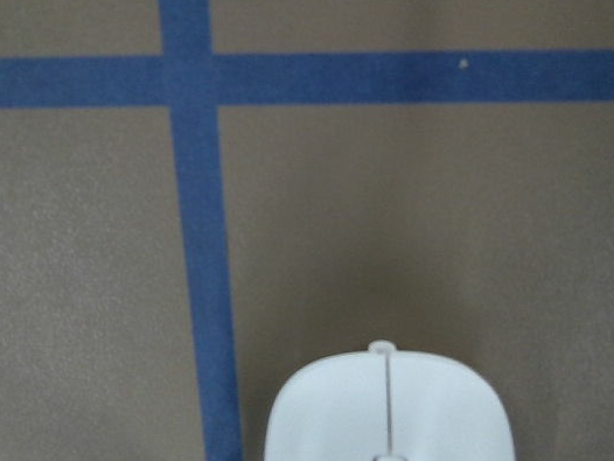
Q: At what distance from the camera does the point at (x=239, y=217) appear?
A: ~4.8 inches
Q: how far between the point at (x=92, y=47) and the point at (x=487, y=125)
A: ~3.3 inches
Q: Tell me the distance between the camera and the point at (x=591, y=58).
A: ~4.3 inches
Q: What's the distance to the point at (x=340, y=230) from the camera position?
A: ~4.9 inches
Q: What's the camera's distance to the point at (x=92, y=47)?
A: ~4.4 inches
Q: The point at (x=528, y=160) — depth?
A: ~4.6 inches
Q: Has the point at (x=558, y=170) got more than 2 inches of space between it and the camera?
A: yes
